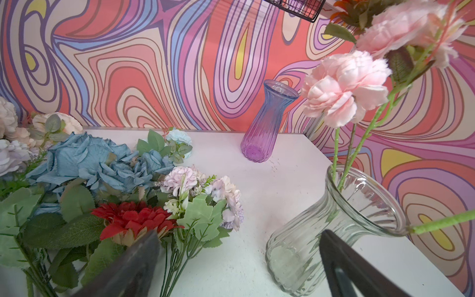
**Question:** How much lateral travel brings the tool tip in line with the vase @ (376, 215)? (Unit: centimeters) No need to be exact. Tell me briefly.
**Answer:** Around 18 cm to the right.

**Question:** Distance from the end of the fingers to the red gerbera, please. (Unit: centimeters) No need to be exact. Tell me briefly.
**Answer:** Close to 15 cm.

**Question:** Tell me how far into the scene the vase @ (376, 215) sits, measured from the camera. (Unit: centimeters) No need to be exact. Tell me briefly.
**Answer:** It's 21 cm away.

